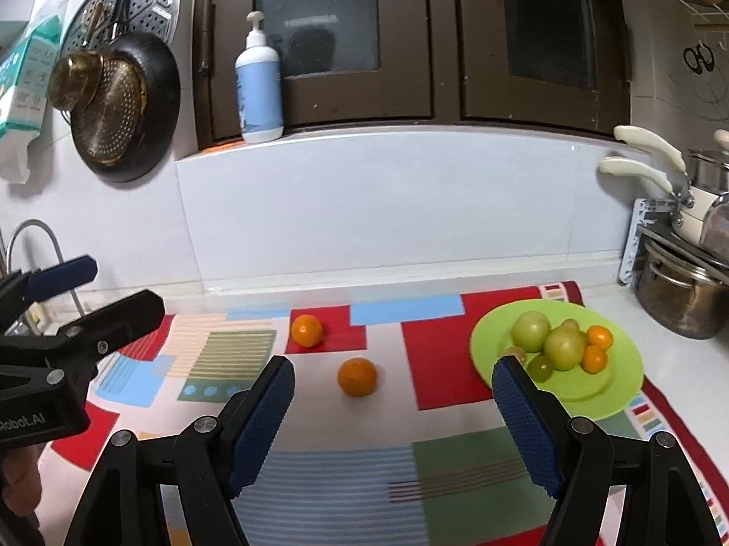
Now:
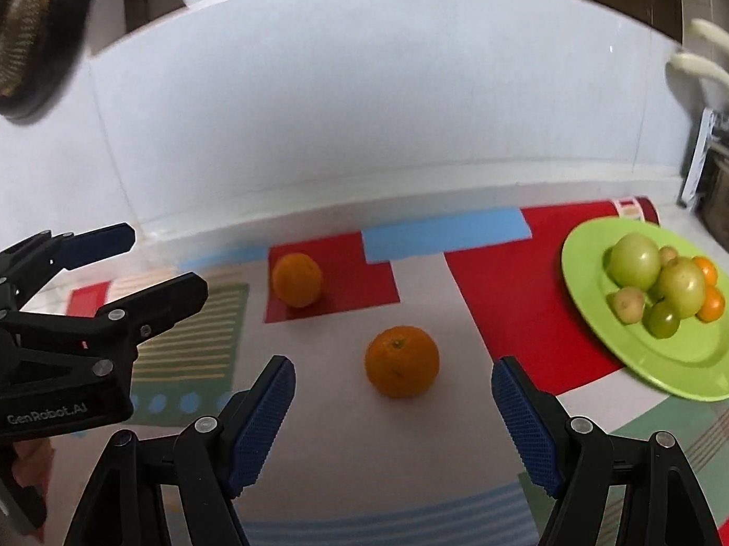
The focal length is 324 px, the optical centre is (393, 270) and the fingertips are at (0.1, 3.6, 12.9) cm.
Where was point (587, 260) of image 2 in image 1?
[498, 329]
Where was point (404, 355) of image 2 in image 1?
[356, 370]
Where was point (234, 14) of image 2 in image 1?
[275, 154]
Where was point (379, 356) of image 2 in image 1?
[344, 370]
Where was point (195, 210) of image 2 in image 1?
[244, 278]
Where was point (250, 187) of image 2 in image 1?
[282, 269]
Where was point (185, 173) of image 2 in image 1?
[240, 254]
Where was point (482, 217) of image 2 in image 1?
[431, 300]
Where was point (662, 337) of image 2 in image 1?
[538, 381]
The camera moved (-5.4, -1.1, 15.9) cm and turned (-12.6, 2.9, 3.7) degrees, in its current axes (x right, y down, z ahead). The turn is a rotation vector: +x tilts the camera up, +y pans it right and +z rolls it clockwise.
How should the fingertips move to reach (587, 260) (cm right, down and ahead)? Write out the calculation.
Match in image 1: (498, 329)
Lens distortion: too large to triangulate
Depth ≈ 24.0 cm
Right of the camera ≈ 16.6 cm
Down from the camera ≈ -0.9 cm
Offset = (right, down, depth) − fingertips = (16.6, -0.9, 24.0) − (0.1, 3.6, 12.9) = (16.5, -4.5, 11.1) cm
If I closed now, would that point be between the fingertips? no
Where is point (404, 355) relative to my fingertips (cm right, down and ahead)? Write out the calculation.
Match in image 1: (356, 370)
Lens distortion: small
Corrected for the turn = (356, 370) rotated by (12.6, -2.9, -3.7) degrees = (345, 299)
Parallax in x = 345 − 404 = -59 px
Pixels from centre = 345 − 393 = -48 px
Depth = (focal length × move right − pixels from centre × move ahead) / parallax = (324 × (-5.4) − (-48) × 15.9) / (-59) = (-1749.6 − (-763.2)) / (-59) = -986.4 / (-59) = 16.7 cm
Right of the camera = (x − centre x) × depth / focal length = (404 − 393) × 16.7 / 324 = 0.6 cm
Down from the camera = (y − centre y) × depth / focal length = (355 − 270) × 16.7 / 324 = 4.4 cm
Offset = (right, down, depth) − fingertips = (0.6, 4.4, 16.7) − (0.1, 3.6, 12.9) = (0.5, 0.8, 3.8) cm
If I closed now, would that point be between the fingertips? no
